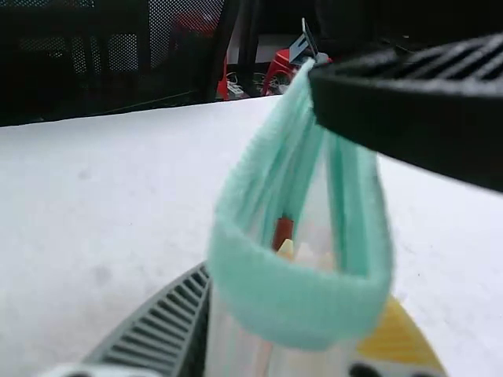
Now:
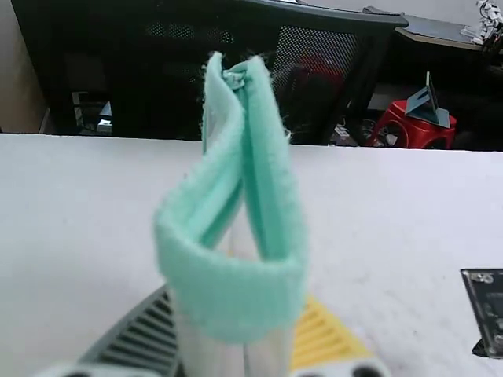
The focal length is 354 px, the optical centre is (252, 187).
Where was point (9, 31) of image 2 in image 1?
out of view
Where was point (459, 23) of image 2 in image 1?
out of view
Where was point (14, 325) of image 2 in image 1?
out of view
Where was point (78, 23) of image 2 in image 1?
out of view
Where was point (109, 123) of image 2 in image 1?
out of view
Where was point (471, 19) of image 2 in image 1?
out of view
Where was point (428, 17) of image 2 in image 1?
out of view
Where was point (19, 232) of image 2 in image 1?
out of view
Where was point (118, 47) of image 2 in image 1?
out of view
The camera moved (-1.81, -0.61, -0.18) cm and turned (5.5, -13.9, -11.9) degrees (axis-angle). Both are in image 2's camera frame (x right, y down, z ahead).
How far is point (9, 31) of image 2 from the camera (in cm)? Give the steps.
Same point in image 1: out of view, so can't triangulate
Estimated depth ≈ 106.3 cm
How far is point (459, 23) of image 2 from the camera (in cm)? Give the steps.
Same point in image 1: out of view, so can't triangulate
Estimated depth ≈ 215.2 cm
